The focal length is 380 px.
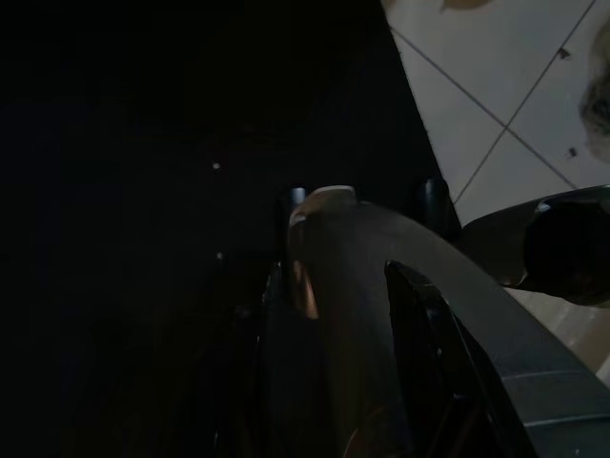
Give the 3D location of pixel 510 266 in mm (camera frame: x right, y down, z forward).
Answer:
(208, 40, 389)

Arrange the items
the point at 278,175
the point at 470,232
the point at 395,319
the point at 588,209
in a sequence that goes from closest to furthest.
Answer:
the point at 395,319, the point at 588,209, the point at 470,232, the point at 278,175

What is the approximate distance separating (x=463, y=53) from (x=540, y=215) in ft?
1.334

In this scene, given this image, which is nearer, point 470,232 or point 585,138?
point 470,232

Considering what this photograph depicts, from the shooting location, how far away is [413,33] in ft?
2.049

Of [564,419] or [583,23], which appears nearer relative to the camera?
[564,419]

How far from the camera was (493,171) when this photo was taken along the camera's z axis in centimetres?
69.0

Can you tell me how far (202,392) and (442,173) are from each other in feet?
2.185

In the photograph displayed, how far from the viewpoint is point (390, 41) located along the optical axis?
62.0 centimetres

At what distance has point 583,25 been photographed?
67.5cm

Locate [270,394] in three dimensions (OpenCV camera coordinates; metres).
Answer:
(-0.008, 0.035, 0.080)

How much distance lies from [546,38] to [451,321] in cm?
78.6

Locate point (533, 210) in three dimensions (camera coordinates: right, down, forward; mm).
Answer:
(220, -17, 370)

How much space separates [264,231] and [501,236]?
1.145 feet

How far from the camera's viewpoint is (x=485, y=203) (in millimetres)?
697

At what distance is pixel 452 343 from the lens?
78 millimetres

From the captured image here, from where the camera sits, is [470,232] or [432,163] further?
[432,163]

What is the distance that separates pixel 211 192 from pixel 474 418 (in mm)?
563

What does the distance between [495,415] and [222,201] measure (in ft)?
1.849

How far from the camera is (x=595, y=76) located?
69.3 centimetres

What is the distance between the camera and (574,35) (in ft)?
2.216

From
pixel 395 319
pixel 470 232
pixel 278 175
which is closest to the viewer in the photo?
pixel 395 319

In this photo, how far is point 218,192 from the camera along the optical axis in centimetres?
59.5
